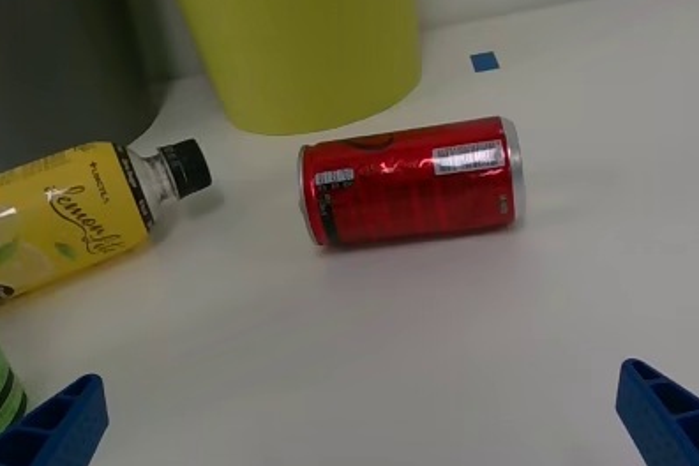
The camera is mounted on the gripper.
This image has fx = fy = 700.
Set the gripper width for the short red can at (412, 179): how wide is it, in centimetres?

5.4 centimetres.

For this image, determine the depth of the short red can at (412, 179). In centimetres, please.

32.4 centimetres.

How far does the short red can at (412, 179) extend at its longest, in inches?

4.1 inches.

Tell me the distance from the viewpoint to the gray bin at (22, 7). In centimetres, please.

44.6 centimetres.

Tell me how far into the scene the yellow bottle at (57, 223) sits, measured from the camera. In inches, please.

13.9 inches.

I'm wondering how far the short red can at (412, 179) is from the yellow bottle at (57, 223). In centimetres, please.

18.4 centimetres.

